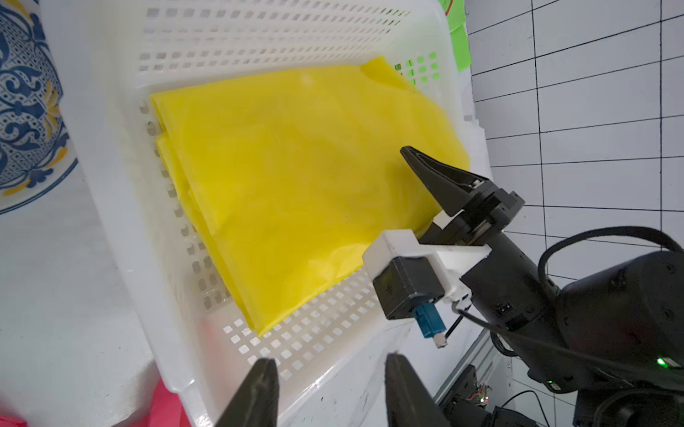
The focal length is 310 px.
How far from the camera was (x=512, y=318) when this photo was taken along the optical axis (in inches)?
9.52

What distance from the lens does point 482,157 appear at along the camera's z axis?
0.672 m

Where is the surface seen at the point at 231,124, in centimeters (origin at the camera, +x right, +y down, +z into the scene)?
(-9.1, -6.9, 24.2)

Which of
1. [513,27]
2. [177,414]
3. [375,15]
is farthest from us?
[513,27]

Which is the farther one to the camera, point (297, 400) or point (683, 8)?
point (683, 8)

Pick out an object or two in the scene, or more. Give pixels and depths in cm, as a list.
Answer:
- basket (273,28): 23.3 cm
- raincoat (298,185): 25.4 cm

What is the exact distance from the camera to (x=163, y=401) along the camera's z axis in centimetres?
23.4

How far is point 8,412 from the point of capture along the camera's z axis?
0.186 m

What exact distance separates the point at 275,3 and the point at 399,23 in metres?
0.167

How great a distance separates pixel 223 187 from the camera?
0.738 feet

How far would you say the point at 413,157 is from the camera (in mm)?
267

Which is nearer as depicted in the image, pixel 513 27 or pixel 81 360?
pixel 81 360

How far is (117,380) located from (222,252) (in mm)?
125

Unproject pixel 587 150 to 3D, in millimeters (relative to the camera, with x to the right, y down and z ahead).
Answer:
(451, -113, 597)

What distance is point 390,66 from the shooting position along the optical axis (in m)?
0.365

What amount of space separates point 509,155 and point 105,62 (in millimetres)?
726

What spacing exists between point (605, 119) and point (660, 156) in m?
0.094

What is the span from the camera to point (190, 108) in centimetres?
22.7
